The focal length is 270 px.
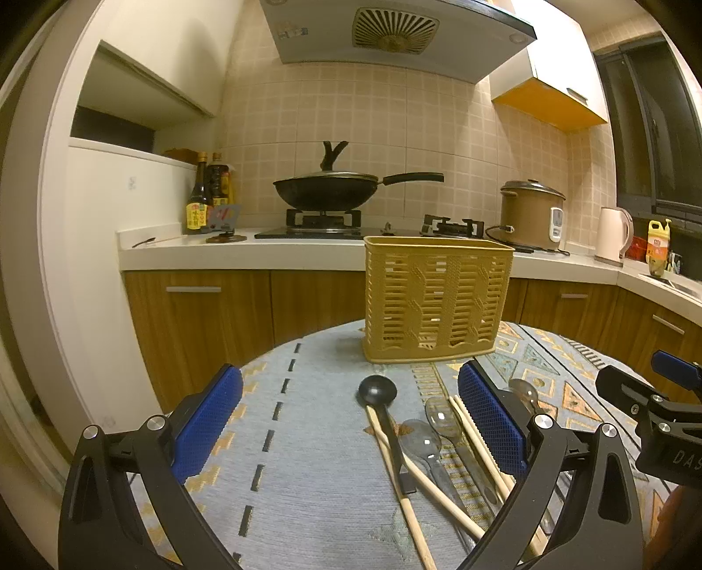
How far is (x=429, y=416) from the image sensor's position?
0.740 ft

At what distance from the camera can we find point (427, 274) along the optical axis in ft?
0.941

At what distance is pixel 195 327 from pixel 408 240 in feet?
1.608

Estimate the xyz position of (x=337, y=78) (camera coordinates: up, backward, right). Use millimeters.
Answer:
(874, -896, -58)

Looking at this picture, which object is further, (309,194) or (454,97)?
(454,97)

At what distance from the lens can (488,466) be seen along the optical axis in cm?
15.7

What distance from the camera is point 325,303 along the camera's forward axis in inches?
21.03

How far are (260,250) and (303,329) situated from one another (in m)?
0.185

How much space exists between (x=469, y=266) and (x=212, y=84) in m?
1.157

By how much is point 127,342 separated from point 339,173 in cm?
68.8

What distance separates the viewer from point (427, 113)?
95.8cm

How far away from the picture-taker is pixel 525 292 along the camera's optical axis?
56.7 cm

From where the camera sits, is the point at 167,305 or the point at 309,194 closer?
the point at 167,305

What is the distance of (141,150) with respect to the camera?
0.798 metres

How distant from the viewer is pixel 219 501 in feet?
0.417

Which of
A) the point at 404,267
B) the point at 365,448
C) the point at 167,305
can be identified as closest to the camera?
the point at 365,448

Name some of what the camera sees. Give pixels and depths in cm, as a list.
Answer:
- black spoon (378, 391): 24.5 cm

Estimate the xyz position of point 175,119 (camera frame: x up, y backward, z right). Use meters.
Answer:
(0.702, -0.799, -0.735)
